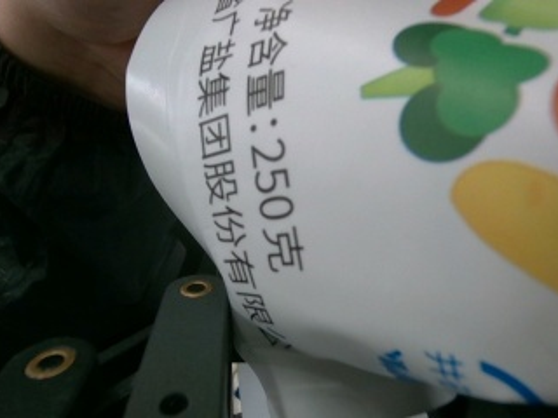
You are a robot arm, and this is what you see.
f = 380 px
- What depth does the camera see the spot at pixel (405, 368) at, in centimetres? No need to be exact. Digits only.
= 7
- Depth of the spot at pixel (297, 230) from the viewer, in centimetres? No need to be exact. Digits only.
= 7
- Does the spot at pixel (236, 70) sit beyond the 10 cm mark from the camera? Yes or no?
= no
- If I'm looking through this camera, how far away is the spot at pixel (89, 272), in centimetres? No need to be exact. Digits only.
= 20
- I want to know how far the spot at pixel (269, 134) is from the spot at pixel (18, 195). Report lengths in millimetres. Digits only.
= 140
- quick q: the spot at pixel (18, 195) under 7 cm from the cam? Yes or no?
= no
